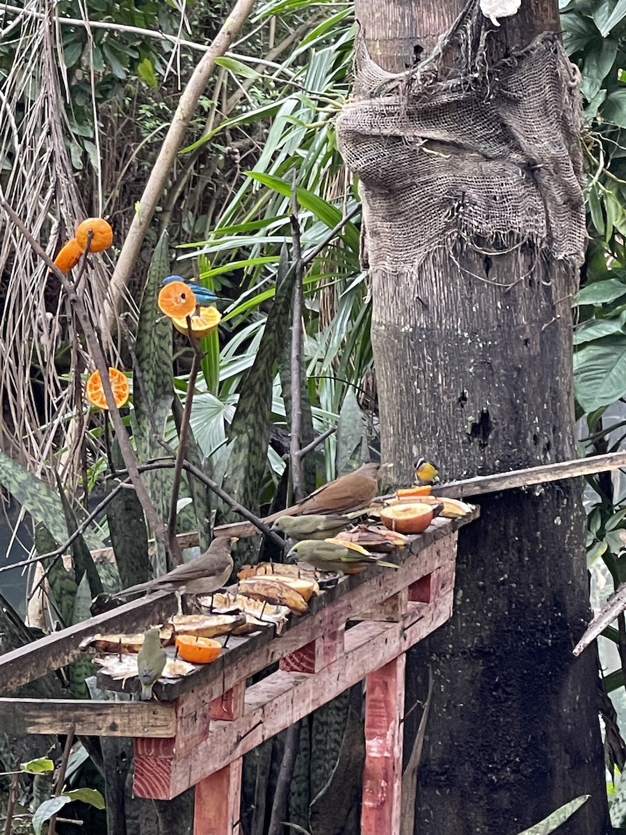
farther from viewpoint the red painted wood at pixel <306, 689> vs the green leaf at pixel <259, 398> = the green leaf
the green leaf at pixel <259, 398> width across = 6 cm
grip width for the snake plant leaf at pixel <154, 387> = 8 cm
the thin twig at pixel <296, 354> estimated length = 67 cm
